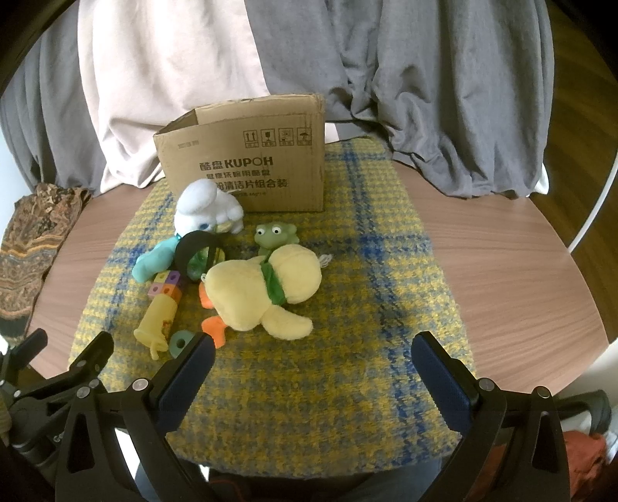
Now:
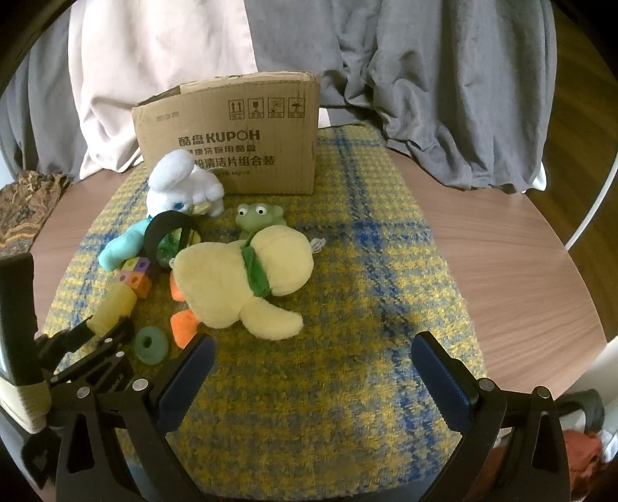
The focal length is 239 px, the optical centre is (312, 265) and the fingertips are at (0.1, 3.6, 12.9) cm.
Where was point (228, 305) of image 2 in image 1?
[252, 312]
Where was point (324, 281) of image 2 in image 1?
[332, 291]
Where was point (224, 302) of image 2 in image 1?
[249, 309]
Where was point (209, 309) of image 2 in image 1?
[236, 315]
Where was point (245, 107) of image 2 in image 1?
[259, 137]
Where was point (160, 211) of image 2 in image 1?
[188, 231]
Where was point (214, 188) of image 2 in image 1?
[235, 209]
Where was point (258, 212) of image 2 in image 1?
[275, 232]
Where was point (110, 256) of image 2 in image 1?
[144, 270]
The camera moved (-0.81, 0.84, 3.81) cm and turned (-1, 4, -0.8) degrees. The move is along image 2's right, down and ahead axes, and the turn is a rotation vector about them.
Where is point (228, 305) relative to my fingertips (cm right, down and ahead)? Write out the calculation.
In image 1: (252, 312)
Lens distortion: small
Corrected for the turn = (252, 312) rotated by (1, -4, 0.8) degrees = (234, 308)
Parallax in x = 234 - 228 = 6 px, too small to triangulate
Depth by eye ≈ 16.3 cm
Right of the camera ≈ -6.0 cm
Down from the camera ≈ 2.8 cm
Offset = (right, down, depth) - fingertips = (-6.0, 2.8, 16.3) - (0.1, 3.6, 12.9) = (-6.1, -0.8, 3.4) cm
Between the fingers? no
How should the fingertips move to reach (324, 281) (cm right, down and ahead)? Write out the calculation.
In image 1: (332, 291)
Lens distortion: small
Corrected for the turn = (332, 291) rotated by (1, -4, 0.8) degrees = (315, 287)
Parallax in x = 315 - 324 = -9 px, too small to triangulate
Depth by eye ≈ 22.3 cm
Right of the camera = (x - centre x) · depth / focal length = (324 - 312) · 22.3 / 239 = 1.1 cm
Down from the camera = (y - centre y) · depth / focal length = (281 - 265) · 22.3 / 239 = 1.5 cm
Offset = (right, down, depth) - fingertips = (1.1, 1.5, 22.3) - (0.1, 3.6, 12.9) = (1.0, -2.1, 9.4) cm
Between the fingers? no
